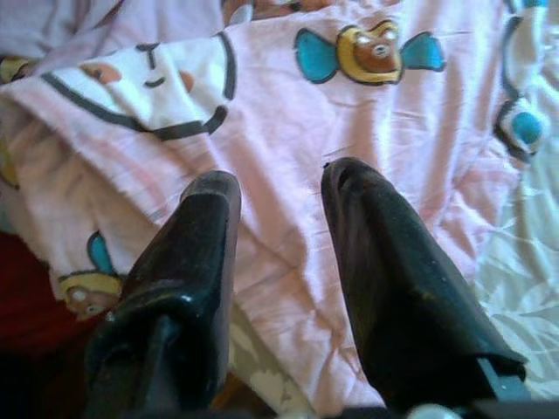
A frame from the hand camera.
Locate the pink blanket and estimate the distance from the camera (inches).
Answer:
[384, 113], 12 inches
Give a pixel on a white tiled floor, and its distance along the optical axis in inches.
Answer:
I can't find the white tiled floor in this picture.
